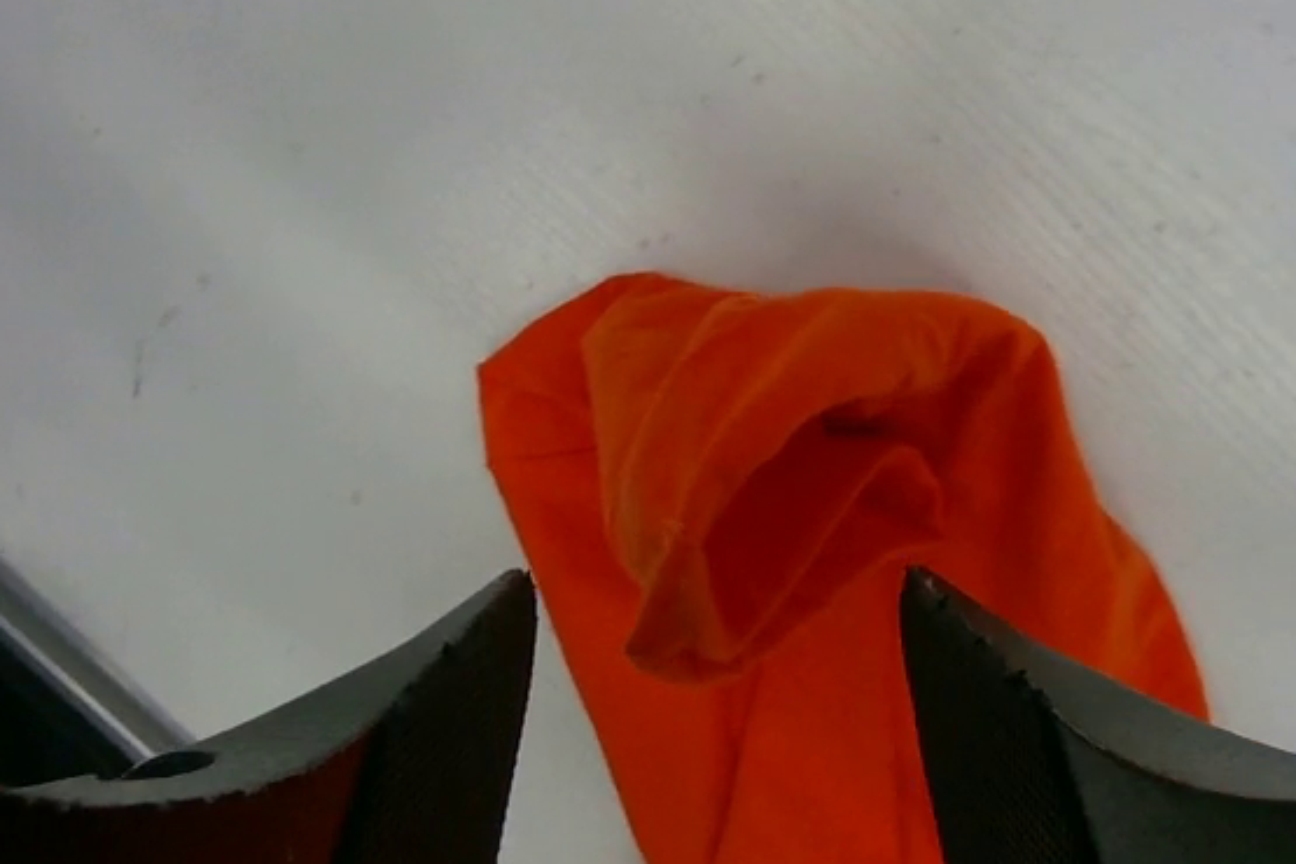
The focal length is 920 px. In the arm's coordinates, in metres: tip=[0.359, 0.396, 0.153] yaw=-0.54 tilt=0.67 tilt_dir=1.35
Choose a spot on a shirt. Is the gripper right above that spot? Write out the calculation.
Shirt: pixel (767, 493)
Where the gripper would land: (808, 443)
Error right in the picture ≈ -0.007 m
Error up in the picture ≈ -0.009 m
Picture right, in the arm's axes = (cos(yaw), sin(yaw)) = (cos(-0.54), sin(-0.54)) = (0.858, -0.514)
Picture up, in the arm's axes = (-sin(yaw), cos(yaw)) = (0.514, 0.858)
Move = error right · picture right + error up · picture up = -0.007 · (0.858, -0.514) + (-0.009) · (0.514, 0.858) = (-0.011, -0.004) m
New position = tip + move = (0.359, 0.396) + (-0.011, -0.004) = (0.348, 0.392) m
Distance to move = √((-0.011)² + (-0.004)²) = 0.012 m
Lined up (within 0.02 m)? 0.012 < 0.02, so yes
